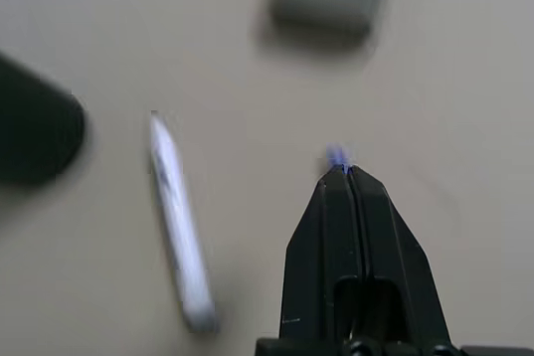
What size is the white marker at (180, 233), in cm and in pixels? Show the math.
Real span: about 12.7 cm
Edges: (153, 113), (203, 331)
Span in the image = sqrt((203 - 153)^2 + (331 - 113)^2) = 224 px
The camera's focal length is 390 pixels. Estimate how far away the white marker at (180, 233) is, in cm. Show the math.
Distance from the camera = focal length * real span / span in the image = 390 * 12.7 / 224 = 22.1 cm
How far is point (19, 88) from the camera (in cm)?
17.4
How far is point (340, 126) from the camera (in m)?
0.222
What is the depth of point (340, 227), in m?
0.095
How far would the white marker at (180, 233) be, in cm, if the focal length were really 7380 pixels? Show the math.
Distance from the camera = focal length * real span / span in the image = 7380 * 12.7 / 224 = 418.4 cm
